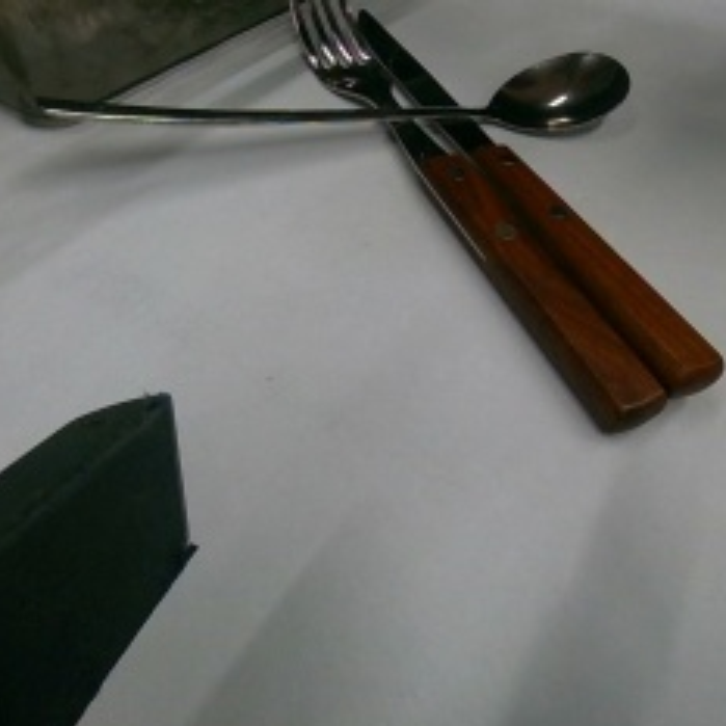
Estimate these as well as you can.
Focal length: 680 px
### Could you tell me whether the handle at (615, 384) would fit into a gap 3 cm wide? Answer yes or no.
Yes

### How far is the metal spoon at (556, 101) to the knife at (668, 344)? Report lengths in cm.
Somewhere around 11.2 cm.

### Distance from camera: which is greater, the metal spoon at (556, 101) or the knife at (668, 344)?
That would be the metal spoon.

